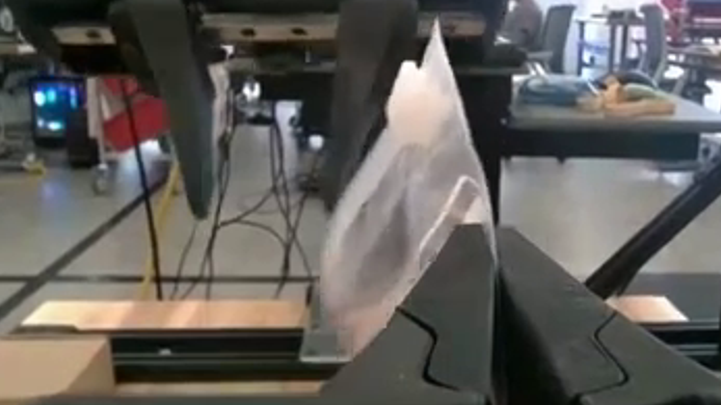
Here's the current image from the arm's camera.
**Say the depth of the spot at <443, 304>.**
3.0 inches

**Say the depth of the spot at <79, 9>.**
10.0 inches

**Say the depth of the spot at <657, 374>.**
2.3 inches

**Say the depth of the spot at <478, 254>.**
3.6 inches

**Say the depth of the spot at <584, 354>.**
2.5 inches

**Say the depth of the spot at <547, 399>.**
2.8 inches

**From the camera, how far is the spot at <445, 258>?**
3.6 inches

